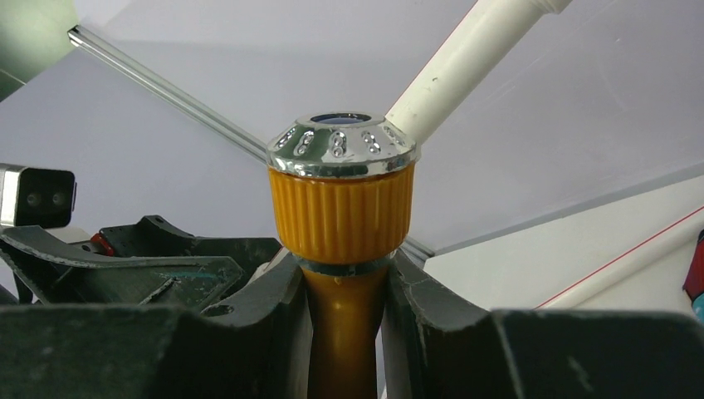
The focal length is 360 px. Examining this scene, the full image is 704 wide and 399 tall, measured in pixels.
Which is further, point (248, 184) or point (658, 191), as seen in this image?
point (248, 184)

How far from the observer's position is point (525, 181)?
1.974 ft

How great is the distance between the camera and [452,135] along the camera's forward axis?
0.59 meters

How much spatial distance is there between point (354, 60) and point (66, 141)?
596mm

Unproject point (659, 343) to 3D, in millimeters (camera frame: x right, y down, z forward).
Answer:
(28, 13, 32)

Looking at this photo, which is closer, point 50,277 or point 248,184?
point 50,277

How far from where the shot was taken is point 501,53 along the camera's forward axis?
152mm

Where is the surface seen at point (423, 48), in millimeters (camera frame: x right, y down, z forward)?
(100, -206, 485)

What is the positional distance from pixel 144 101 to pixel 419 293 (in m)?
0.89

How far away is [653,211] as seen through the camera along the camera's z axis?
1.479 ft

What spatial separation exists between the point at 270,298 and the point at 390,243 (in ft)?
0.10

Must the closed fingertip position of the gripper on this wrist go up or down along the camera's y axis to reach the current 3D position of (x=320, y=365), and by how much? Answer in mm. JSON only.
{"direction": "down", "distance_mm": 28}

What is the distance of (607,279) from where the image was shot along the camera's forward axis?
1.437 ft

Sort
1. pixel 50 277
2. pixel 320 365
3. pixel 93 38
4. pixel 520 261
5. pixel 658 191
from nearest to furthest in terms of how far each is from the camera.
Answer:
pixel 320 365 → pixel 50 277 → pixel 658 191 → pixel 520 261 → pixel 93 38

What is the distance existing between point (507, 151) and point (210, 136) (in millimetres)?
635

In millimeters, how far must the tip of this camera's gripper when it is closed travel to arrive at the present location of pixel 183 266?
99

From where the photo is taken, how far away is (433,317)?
0.07m

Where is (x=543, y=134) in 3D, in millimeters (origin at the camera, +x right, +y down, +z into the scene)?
(279, -96, 515)

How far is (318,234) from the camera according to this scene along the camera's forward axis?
0.08m

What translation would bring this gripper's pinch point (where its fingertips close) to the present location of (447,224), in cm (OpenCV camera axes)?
(21.8, 3.7, 65.4)

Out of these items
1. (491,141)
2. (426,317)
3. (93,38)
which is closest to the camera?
(426,317)

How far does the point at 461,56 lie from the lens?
0.15 meters

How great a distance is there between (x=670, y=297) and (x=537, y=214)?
27.9 cm

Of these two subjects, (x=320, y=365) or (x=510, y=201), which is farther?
(x=510, y=201)

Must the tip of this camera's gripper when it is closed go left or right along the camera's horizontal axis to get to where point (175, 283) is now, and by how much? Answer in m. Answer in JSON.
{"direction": "left", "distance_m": 0.092}

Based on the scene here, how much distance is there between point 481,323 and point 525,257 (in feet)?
2.10

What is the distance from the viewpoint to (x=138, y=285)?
19.2cm
